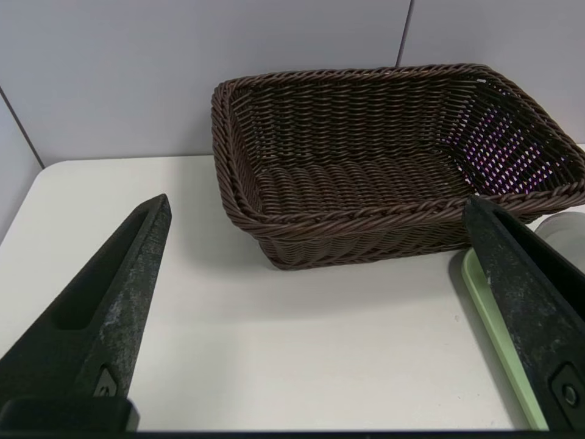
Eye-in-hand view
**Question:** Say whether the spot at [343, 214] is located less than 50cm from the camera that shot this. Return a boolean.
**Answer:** true

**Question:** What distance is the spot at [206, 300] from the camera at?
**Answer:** around 33.8cm

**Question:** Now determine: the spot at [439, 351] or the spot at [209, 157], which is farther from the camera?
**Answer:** the spot at [209, 157]

